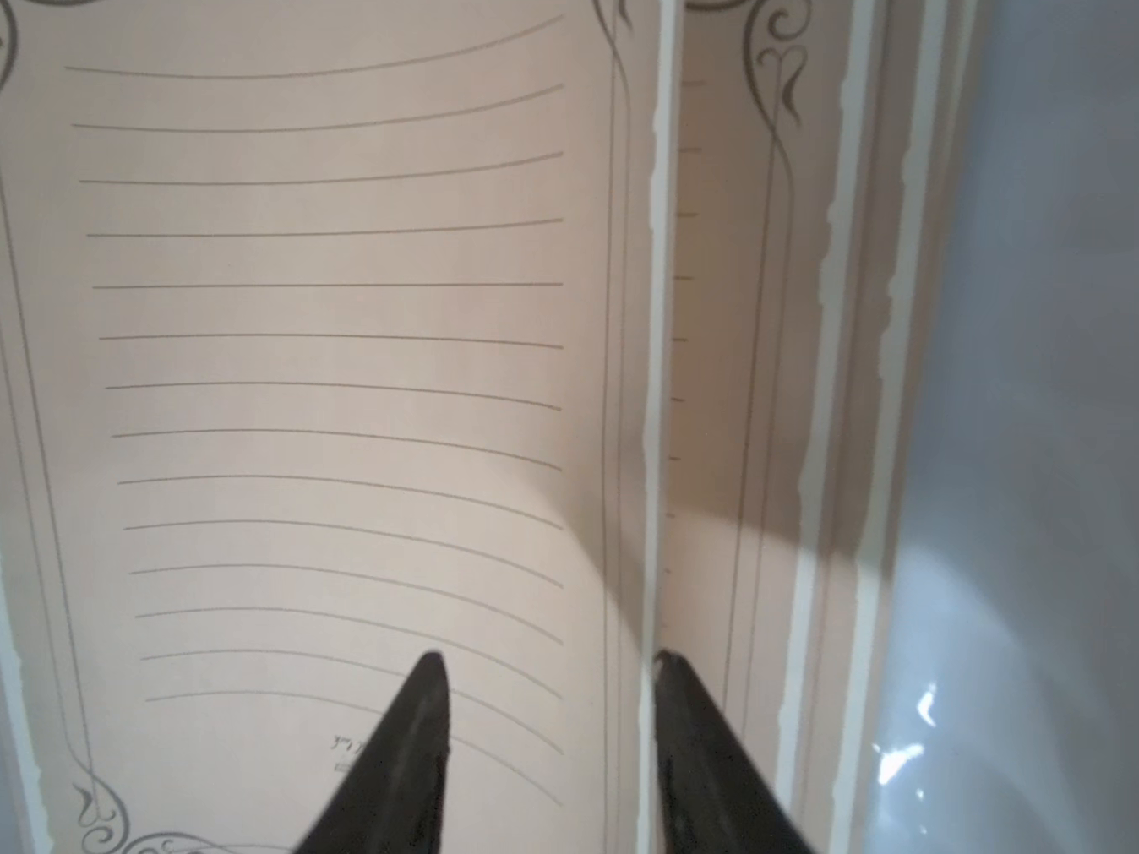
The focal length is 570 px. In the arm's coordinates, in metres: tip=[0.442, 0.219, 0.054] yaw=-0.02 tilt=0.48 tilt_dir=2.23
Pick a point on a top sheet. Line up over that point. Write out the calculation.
Top sheet: at (327, 283)
Where the gripper would land: (598, 580)
Error right in the picture ≈ -0.065 m
Error up in the picture ≈ 0.061 m
Picture right, in the arm's axes = (cos(yaw), sin(yaw)) = (cos(-0.02), sin(-0.02)) = (1.000, -0.020)
Picture up, in the arm's axes = (-sin(yaw), cos(yaw)) = (0.020, 1.000)
Move = error right × picture right + error up × picture up = -0.065 × (1.000, -0.020) + 0.061 × (0.020, 1.000) = (-0.064, 0.062) m
Goal = tip + move = (0.442, 0.219) + (-0.064, 0.062) = (0.378, 0.281) m
Distance to move = √((-0.064)² + 0.062²) = 0.089 m
Lined up to begin with (within 0.02 m)? 0.089 ≥ 0.02, so no
